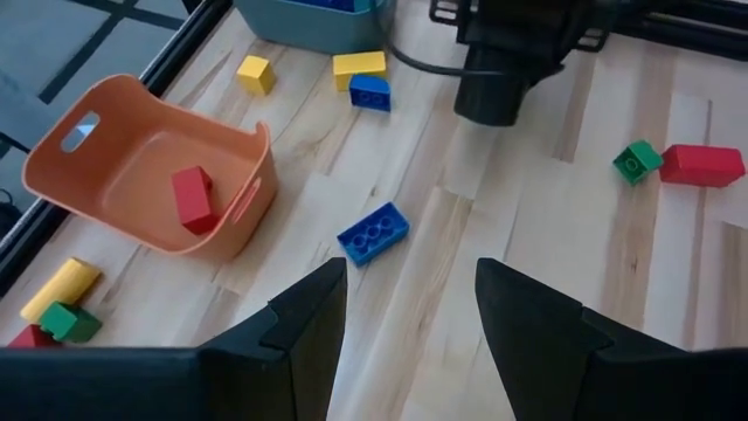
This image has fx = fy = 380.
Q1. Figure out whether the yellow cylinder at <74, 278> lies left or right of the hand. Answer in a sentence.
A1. The yellow cylinder at <74, 278> lies to the gripper's left.

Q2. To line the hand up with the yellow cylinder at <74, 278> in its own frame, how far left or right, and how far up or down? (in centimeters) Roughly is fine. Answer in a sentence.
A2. The sideways and vertical offset from the gripper's axis to the yellow cylinder at <74, 278> is 30 cm left and 12 cm down.

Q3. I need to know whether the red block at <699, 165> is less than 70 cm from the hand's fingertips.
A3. Yes

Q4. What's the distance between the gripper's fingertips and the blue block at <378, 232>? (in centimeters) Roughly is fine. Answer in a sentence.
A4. Distance from the claw tips to the blue block at <378, 232> is estimated at 26 cm.

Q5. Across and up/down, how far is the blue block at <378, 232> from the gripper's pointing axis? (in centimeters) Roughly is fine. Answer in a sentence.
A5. The alignment correction needed for the blue block at <378, 232> in the gripper's frame is 1 cm left and 9 cm down.

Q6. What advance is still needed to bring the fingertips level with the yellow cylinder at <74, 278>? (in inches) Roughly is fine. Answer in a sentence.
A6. The along-axis distance from the fingertips to the yellow cylinder at <74, 278> works out to 8 in.

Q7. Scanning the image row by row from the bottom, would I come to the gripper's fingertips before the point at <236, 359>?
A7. No.

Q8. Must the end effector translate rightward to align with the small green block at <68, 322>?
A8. No

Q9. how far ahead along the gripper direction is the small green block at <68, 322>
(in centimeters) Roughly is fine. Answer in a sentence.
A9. Depth-wise, along the approach, the small green block at <68, 322> lies in front of the fingers by 18 cm.

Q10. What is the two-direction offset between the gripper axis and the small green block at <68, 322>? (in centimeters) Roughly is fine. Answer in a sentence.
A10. To line the gripper up with the small green block at <68, 322> in its own frame, it should move 28 cm left and 15 cm down.

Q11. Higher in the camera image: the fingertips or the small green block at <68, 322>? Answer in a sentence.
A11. In the camera image, the fingertips appear higher than the small green block at <68, 322>.

